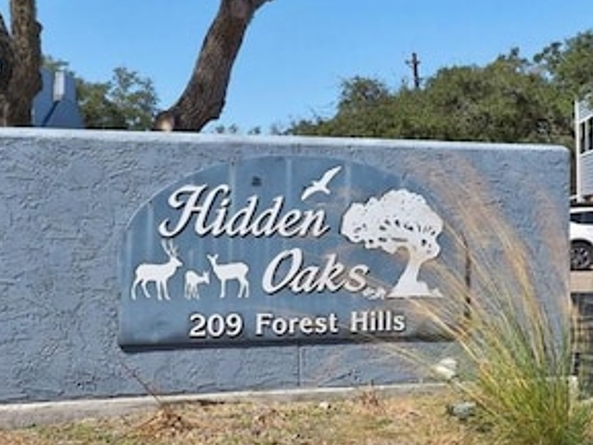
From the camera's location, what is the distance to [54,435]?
630 centimetres

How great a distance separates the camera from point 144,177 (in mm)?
6889

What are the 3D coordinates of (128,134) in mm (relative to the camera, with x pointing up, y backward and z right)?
(559, -6804, -1067)

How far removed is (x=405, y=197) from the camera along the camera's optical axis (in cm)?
750

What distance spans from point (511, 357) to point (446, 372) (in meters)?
0.56

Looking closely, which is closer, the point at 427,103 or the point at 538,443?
the point at 538,443

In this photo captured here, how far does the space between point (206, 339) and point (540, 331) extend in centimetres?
226

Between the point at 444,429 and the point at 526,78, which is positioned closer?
the point at 444,429

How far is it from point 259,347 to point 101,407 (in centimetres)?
114

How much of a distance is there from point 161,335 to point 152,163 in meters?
1.11

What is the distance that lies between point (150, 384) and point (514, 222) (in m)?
2.85

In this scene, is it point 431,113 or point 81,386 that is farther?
point 431,113

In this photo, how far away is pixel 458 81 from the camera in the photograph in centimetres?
4746

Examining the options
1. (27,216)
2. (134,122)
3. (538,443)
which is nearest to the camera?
(538,443)

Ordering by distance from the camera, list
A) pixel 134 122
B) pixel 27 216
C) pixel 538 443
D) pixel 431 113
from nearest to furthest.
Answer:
1. pixel 538 443
2. pixel 27 216
3. pixel 431 113
4. pixel 134 122

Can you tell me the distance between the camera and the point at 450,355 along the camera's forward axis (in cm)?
755

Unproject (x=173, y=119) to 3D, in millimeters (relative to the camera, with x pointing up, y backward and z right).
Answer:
(1017, -10668, -1222)

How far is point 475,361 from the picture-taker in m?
5.73

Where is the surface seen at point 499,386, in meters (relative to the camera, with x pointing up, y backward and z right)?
(-0.80, -5.35, 0.99)

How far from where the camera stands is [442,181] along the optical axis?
761cm

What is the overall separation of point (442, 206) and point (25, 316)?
2966mm

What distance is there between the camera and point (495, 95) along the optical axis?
4583 cm

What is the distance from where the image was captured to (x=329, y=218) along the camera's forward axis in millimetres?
7359
